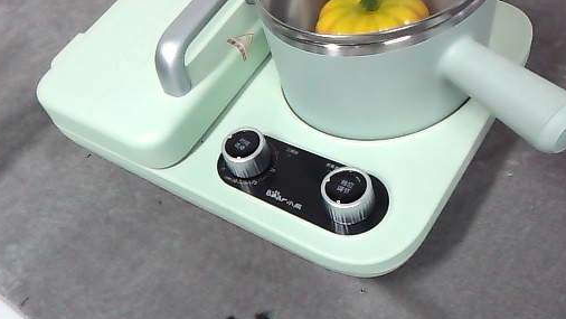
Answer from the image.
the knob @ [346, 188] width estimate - 3.0 centimeters
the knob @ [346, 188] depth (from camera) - 32.4 centimeters
